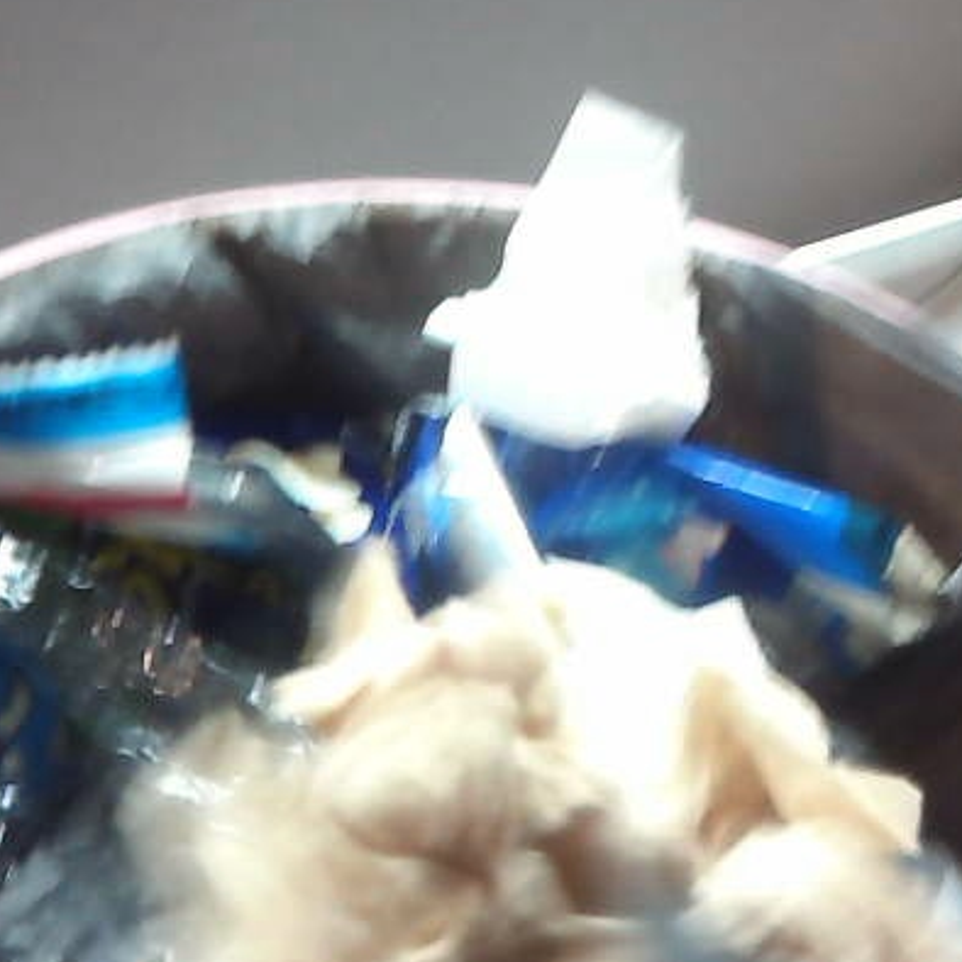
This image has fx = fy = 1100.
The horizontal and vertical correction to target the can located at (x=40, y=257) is 57 millimeters to the left and 3 millimeters up.
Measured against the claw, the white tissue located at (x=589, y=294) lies right.
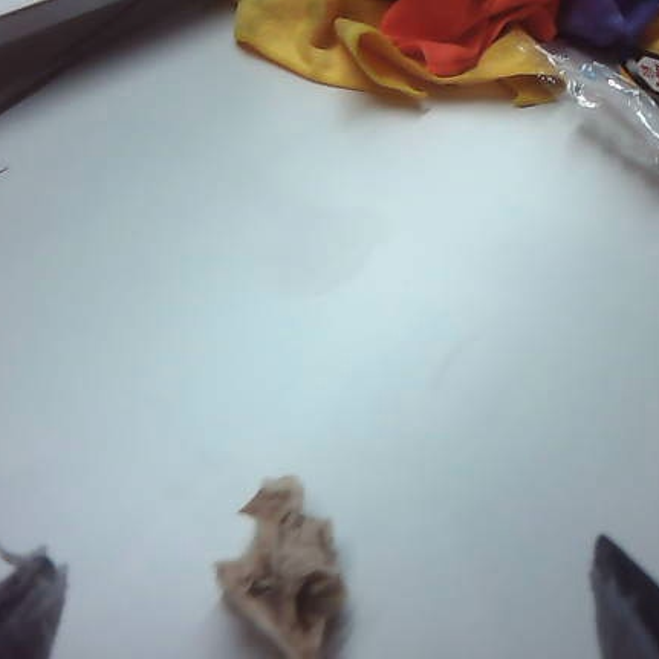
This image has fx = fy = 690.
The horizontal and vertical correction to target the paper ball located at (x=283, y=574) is 29 millimeters to the left and 127 millimeters down.
